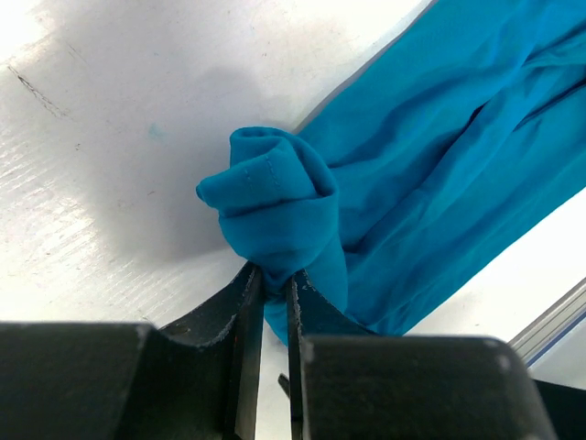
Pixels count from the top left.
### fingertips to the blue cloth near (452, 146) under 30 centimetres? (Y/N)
Y

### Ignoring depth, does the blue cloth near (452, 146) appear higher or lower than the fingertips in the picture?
higher

